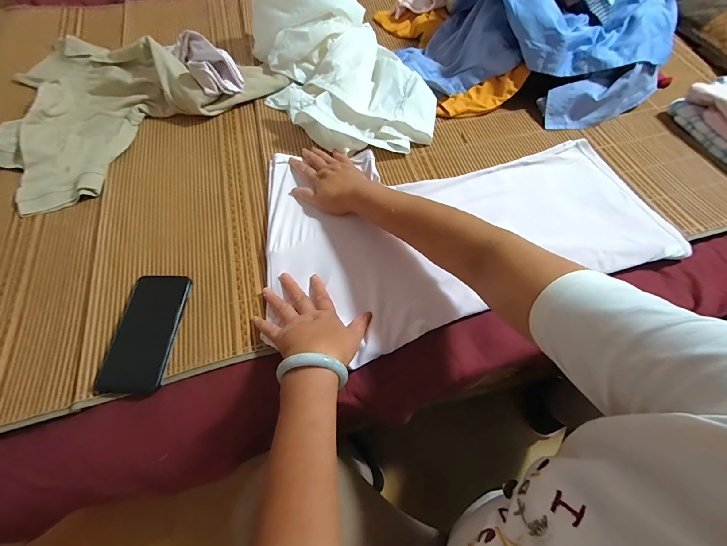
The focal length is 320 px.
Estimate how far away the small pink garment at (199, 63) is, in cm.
61.2
